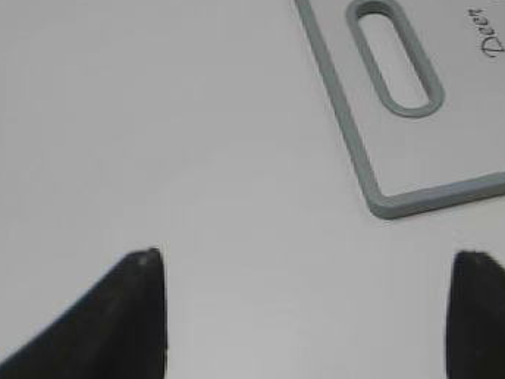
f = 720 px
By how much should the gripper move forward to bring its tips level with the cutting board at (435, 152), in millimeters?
276 millimeters

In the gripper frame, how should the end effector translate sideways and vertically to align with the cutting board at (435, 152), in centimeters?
right: 7.8 centimeters, down: 9.2 centimeters

